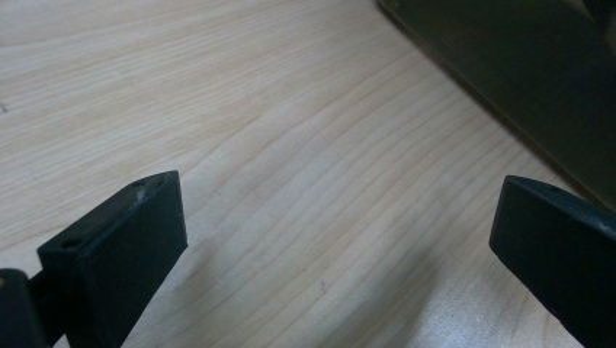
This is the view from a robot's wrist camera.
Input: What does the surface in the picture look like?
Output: It is a light, pale surface with a wood-grain pattern.
Input: Estimate the distance between the camera and the point at (523, 80).
Output: 130 mm
Input: How far is it from the point at (523, 80) over to pixel (180, 79)?
Output: 147 mm
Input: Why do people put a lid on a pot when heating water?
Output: A lid keeps the heat in, so the water boils faster.
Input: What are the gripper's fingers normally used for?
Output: Grasping and holding objects
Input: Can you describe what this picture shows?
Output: Two black gripper fingers are seen over a light wood-grain surface, with a dark, straight-edged object in the upper right corner.
